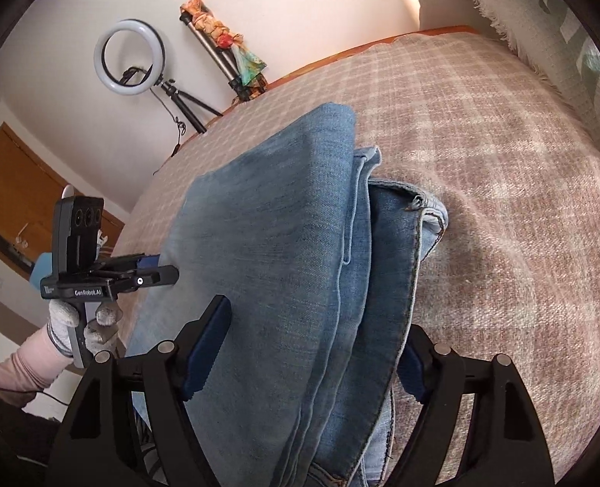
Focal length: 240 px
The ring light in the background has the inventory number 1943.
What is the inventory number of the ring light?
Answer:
1943
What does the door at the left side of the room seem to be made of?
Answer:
It seems to be made of brown wood.
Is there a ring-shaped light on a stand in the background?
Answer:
Yes, there is.
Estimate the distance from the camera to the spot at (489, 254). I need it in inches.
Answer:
3.8
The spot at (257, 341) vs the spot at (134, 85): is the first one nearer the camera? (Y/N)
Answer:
Y.
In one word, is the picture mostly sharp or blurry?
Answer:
Sharp
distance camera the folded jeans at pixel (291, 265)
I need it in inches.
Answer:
4.1
